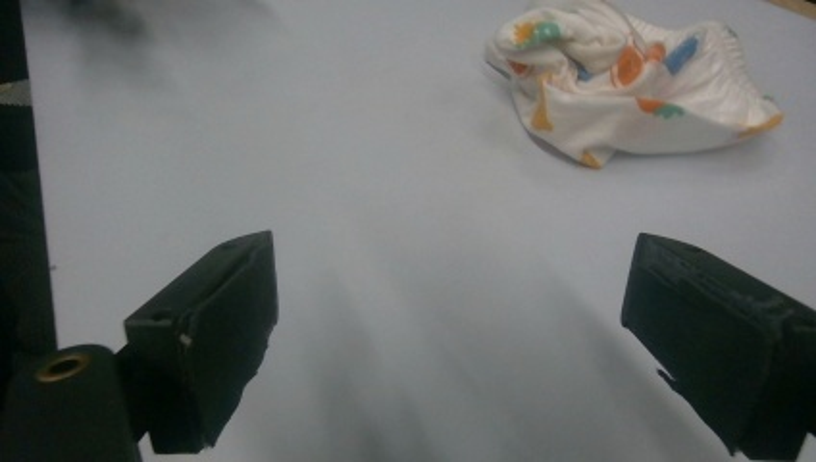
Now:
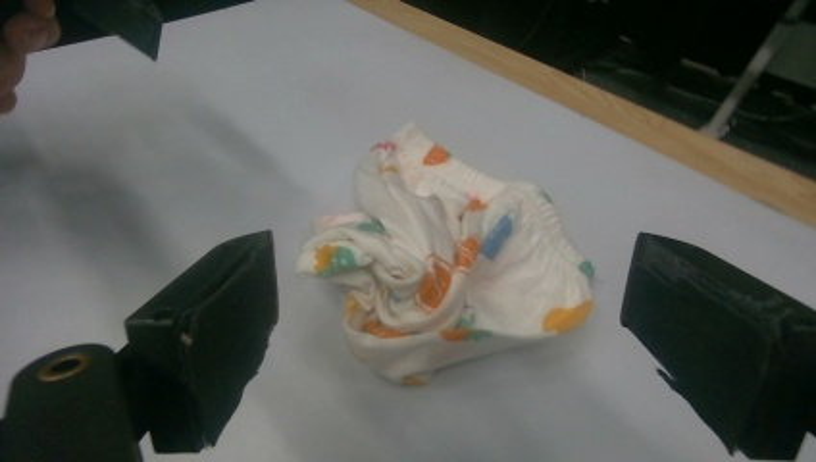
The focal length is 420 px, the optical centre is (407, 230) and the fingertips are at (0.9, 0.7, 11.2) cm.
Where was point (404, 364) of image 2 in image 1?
[590, 133]
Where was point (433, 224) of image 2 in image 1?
[628, 20]
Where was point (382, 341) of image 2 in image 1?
[580, 98]
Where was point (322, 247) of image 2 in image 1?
[522, 24]
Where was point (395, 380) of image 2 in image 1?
[573, 154]
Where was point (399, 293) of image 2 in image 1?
[597, 64]
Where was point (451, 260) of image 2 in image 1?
[643, 52]
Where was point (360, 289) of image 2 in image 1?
[553, 67]
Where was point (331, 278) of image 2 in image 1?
[525, 55]
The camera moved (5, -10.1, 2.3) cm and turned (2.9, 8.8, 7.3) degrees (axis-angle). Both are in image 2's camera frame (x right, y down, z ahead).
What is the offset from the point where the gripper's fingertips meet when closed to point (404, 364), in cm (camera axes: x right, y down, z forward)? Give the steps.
In image 1: (590, 133)
Lens distortion: small
With the camera's turn undone = (590, 133) rotated by (-2.9, -8.8, -7.3) degrees = (505, 142)
Disparity in y = 142 - 364 = -222 px
Pixels from centre = 142 - 230 = -88 px
Depth = (focal length * move down - pixels from centre * move ahead) / disparity = (420 * (-10.1) - (-88) * 2.3) / (-222) = (-4242 - (-202.4)) / (-222) = -4039.6 / (-222) = 18.2 cm
Right of the camera = (x - centre x) * depth / focal length = (404 - 407) * 18.2 / 420 = -0.1 cm
Down from the camera = (y - centre y) * depth / focal length = (364 - 230) * 18.2 / 420 = 5.8 cm
Offset = (right, down, depth) - fingertips = (-0.1, 5.8, 18.2) - (0.9, 0.7, 11.2) = (-1.0, 5.1, 7.0) cm
Between the fingers? no
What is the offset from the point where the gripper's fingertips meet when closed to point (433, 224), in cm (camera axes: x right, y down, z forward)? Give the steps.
In image 1: (628, 20)
Lens distortion: small
With the camera's turn undone = (628, 20) rotated by (-2.9, -8.8, -7.3) degrees = (523, 37)
Disparity in y = 37 - 224 = -187 px
Pixels from centre = 37 - 230 = -193 px
Depth = (focal length * move down - pixels from centre * move ahead) / disparity = (420 * (-10.1) - (-193) * 2.3) / (-187) = (-4242 - (-443.9)) / (-187) = -3798.1 / (-187) = 20.3 cm
Right of the camera = (x - centre x) * depth / focal length = (433 - 407) * 20.3 / 420 = 1.3 cm
Down from the camera = (y - centre y) * depth / focal length = (224 - 230) * 20.3 / 420 = -0.3 cm
Offset = (right, down, depth) - fingertips = (1.3, -0.3, 20.3) - (0.9, 0.7, 11.2) = (0.4, -1.0, 9.1) cm
Between the fingers? no
